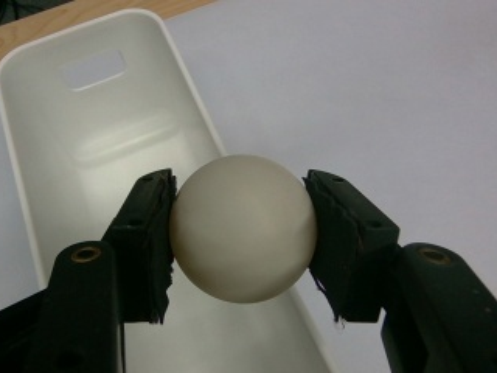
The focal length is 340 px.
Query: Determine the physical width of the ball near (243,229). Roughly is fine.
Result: 4 cm or so.
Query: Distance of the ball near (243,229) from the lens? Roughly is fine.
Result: Looks like 8 cm.
